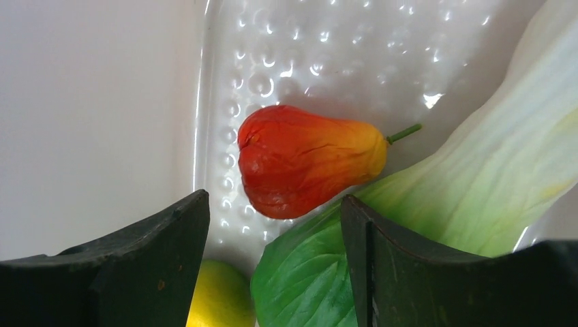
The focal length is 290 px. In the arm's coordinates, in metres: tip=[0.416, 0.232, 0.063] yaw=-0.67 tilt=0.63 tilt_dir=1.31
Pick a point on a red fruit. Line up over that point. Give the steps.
Red fruit: at (307, 160)
Where the gripper would land: (274, 197)
Gap right in the image ≈ 0.018 m
Gap up in the image ≈ 0.022 m
Image right, in the arm's axes = (cos(yaw), sin(yaw)) = (cos(-0.67), sin(-0.67)) = (0.784, -0.621)
Image up, in the arm's axes = (-sin(yaw), cos(yaw)) = (0.621, 0.784)
Move = gap right × image right + gap up × image up = 0.018 × (0.784, -0.621) + 0.022 × (0.621, 0.784) = (0.028, 0.006) m
Target = tip + move = (0.416, 0.232) + (0.028, 0.006) = (0.444, 0.238) m
Distance to move = √(0.028² + 0.006²) = 0.029 m
Lined up already (within 0.02 m)? 0.029 ≥ 0.02, so no
